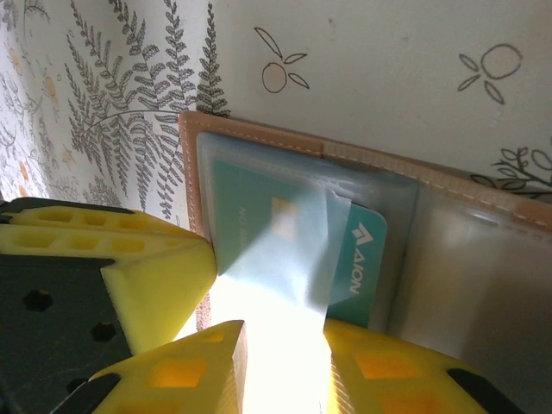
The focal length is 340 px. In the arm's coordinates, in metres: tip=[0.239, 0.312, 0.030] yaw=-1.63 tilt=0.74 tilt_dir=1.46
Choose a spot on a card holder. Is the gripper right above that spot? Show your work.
Card holder: pixel (468, 295)
Spot straight below the gripper: (305, 316)
Gap right in the picture ~ 0.039 m
Gap up in the picture ~ 0.022 m
Picture right, in the arm's axes = (cos(yaw), sin(yaw)) = (cos(-1.63), sin(-1.63)) = (-0.059, -0.998)
Picture up, in the arm's axes = (-sin(yaw), cos(yaw)) = (0.998, -0.059)
Move = gap right * picture right + gap up * picture up = 0.039 * (-0.059, -0.998) + 0.022 * (0.998, -0.059) = (0.020, -0.040) m
New position = tip + move = (0.239, 0.312) + (0.020, -0.040) = (0.259, 0.272) m
Distance to move = sqrt(0.020**2 + (-0.040)**2) = 0.045 m
Lined up (within 0.02 m)? 0.045 >= 0.02, so no
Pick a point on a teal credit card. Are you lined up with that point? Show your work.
Teal credit card: pixel (357, 272)
Spot straight below the gripper: (305, 316)
Gap right in the picture ~ 0.016 m
Gap up in the picture ~ 0.022 m
Picture right, in the arm's axes = (cos(yaw), sin(yaw)) = (cos(-1.63), sin(-1.63)) = (-0.059, -0.998)
Picture up, in the arm's axes = (-sin(yaw), cos(yaw)) = (0.998, -0.059)
Move = gap right * picture right + gap up * picture up = 0.016 * (-0.059, -0.998) + 0.022 * (0.998, -0.059) = (0.021, -0.017) m
New position = tip + move = (0.239, 0.312) + (0.021, -0.017) = (0.260, 0.295) m
Distance to move = sqrt(0.021**2 + (-0.017)**2) = 0.027 m
Lined up (within 0.02 m)? 0.027 >= 0.02, so no
